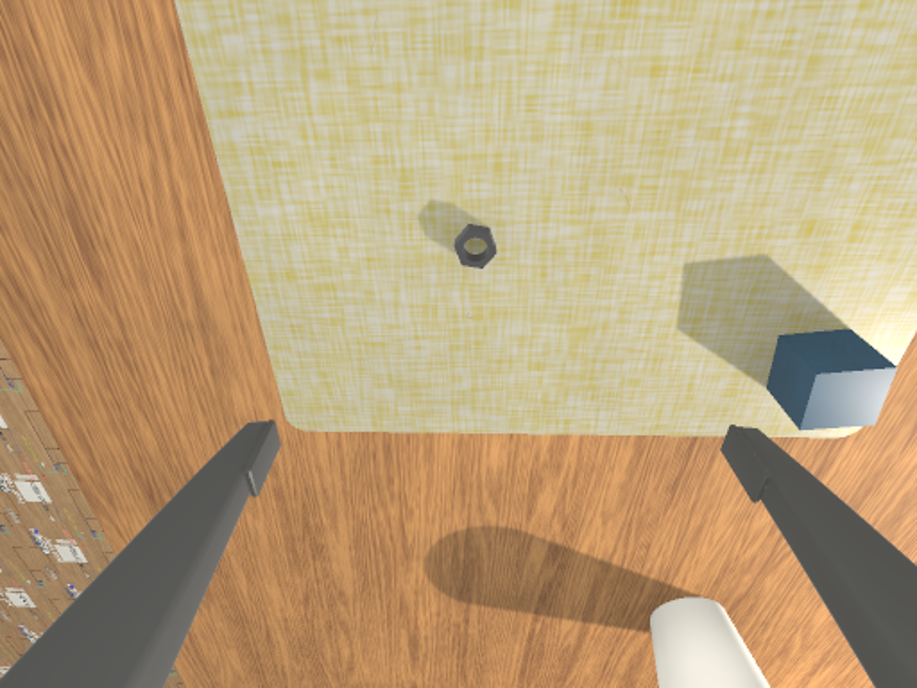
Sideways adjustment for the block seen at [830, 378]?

right by 148 millimeters

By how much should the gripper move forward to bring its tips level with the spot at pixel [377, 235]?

about 121 millimeters

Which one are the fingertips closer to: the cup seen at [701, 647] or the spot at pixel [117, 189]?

the spot at pixel [117, 189]

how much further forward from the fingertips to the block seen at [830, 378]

about 84 millimeters

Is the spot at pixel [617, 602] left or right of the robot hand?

right

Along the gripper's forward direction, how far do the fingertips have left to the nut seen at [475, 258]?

about 115 millimeters

